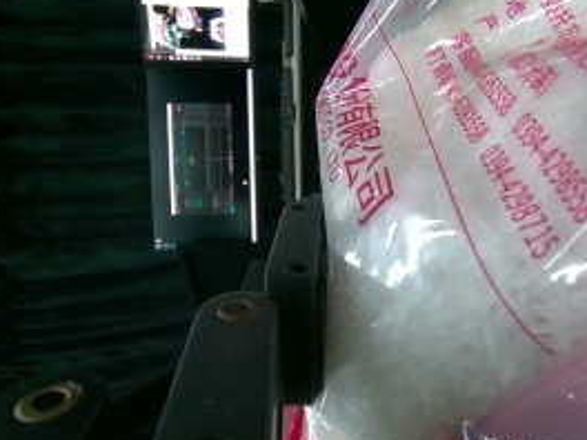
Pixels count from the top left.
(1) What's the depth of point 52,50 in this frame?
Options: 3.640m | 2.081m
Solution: 2.081m
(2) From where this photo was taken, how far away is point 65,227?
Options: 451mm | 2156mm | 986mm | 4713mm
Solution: 2156mm
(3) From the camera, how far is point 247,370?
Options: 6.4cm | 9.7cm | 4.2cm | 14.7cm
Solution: 6.4cm
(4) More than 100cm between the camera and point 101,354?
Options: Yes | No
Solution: Yes
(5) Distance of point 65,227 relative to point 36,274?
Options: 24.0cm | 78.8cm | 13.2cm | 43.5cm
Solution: 24.0cm
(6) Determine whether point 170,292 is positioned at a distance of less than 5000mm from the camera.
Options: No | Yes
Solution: Yes
